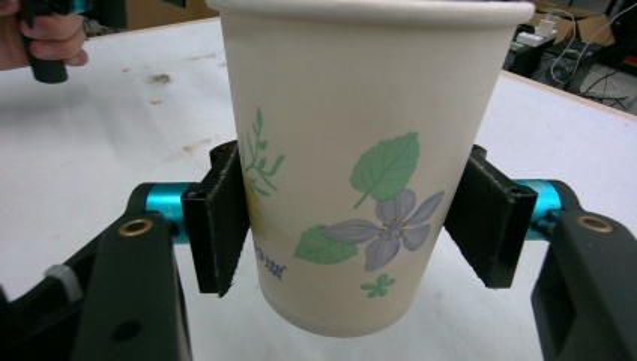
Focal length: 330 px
- far object the cup near <361, 164> vs point <504, 84>: point <504, 84>
- estimated depth of point <147, 324>: 0.05 metres
- point <403, 152> depth (from camera): 0.06 metres
- the cup near <361, 164> → point <175, 133> length: 0.25 metres
- sensor-to-point <347, 199> distance: 0.07 metres
- point <175, 133> z-depth: 0.28 metres
- measured depth of point <574, 241>: 0.06 metres
